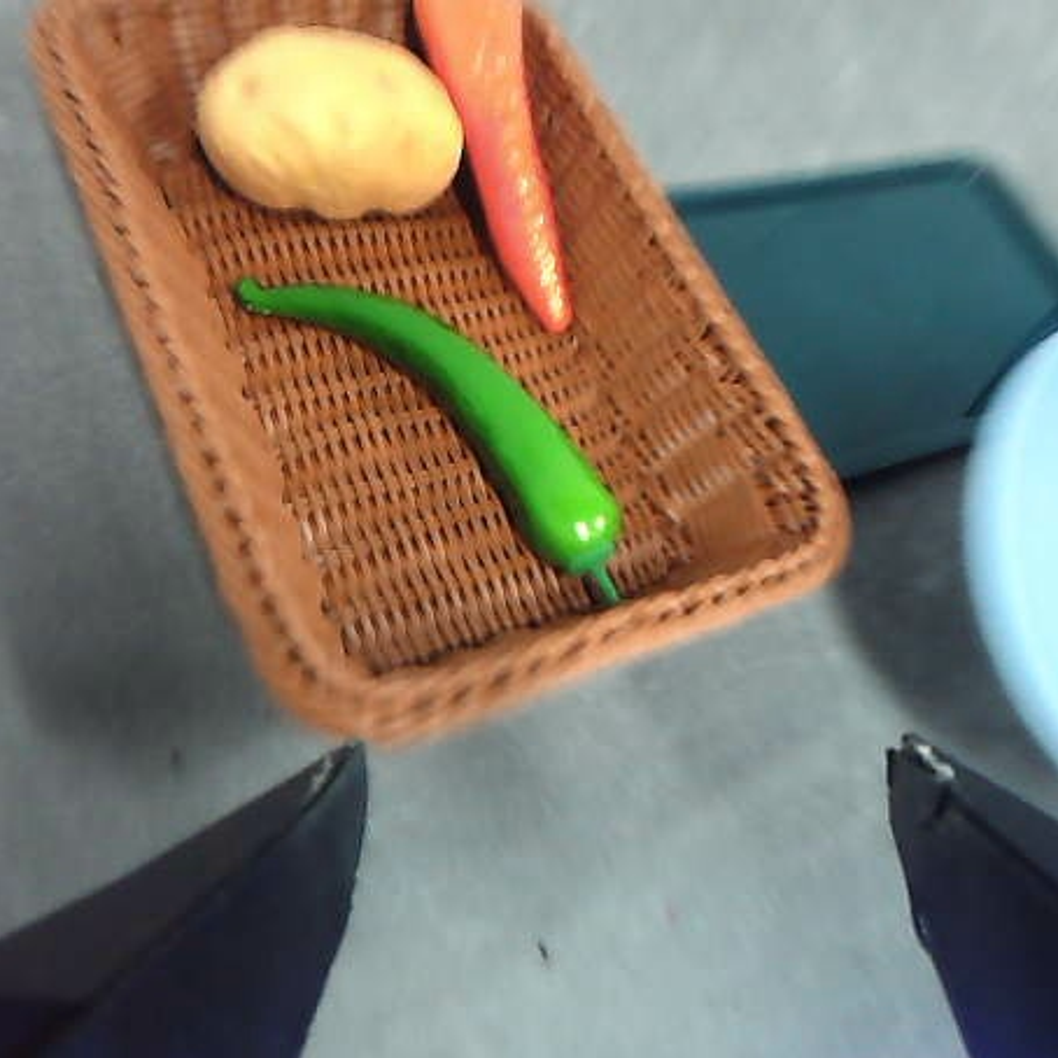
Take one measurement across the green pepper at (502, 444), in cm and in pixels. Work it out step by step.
True size: about 14.0 cm
Edges: (312, 285), (617, 541)
Apparent size = sqrt((617 - 312)^2 + (541 - 285)^2) = 398 px
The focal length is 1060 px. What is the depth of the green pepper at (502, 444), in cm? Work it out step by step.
Distance from the camera = focal length * true size / apparent size = 1060 * 14.0 / 398 = 37.3 cm
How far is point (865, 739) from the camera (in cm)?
38.3
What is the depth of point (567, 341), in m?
0.412
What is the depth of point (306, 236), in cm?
39.7
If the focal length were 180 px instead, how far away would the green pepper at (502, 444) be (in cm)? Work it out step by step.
Distance from the camera = focal length * true size / apparent size = 180 * 14.0 / 398 = 6.3 cm
